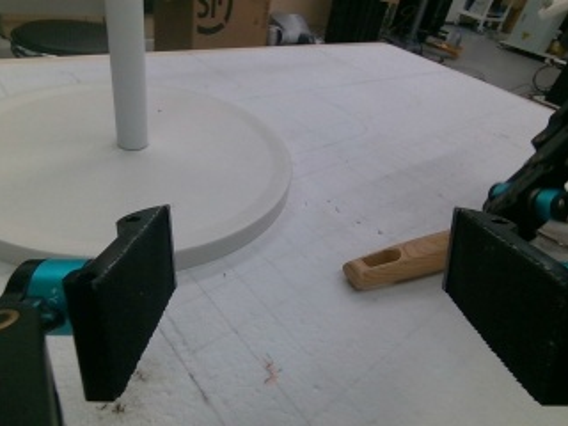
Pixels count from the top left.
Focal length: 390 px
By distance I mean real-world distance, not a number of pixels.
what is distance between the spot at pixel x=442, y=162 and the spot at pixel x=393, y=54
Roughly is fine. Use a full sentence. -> A straight line from the spot at pixel x=442, y=162 to the spot at pixel x=393, y=54 would be 42 cm long.
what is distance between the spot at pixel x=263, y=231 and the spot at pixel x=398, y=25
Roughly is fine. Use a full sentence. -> A straight line from the spot at pixel x=263, y=231 to the spot at pixel x=398, y=25 would be 356 cm long.
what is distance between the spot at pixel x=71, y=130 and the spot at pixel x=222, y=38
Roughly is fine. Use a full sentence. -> A straight line from the spot at pixel x=71, y=130 to the spot at pixel x=222, y=38 would be 174 cm long.
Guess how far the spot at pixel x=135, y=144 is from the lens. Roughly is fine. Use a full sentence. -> The camera sees the spot at pixel x=135, y=144 at a depth of 25 cm.
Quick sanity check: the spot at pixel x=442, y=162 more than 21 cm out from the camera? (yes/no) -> Yes
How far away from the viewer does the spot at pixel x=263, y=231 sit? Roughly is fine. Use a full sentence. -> From where the picture was taken, the spot at pixel x=263, y=231 is about 23 cm away.
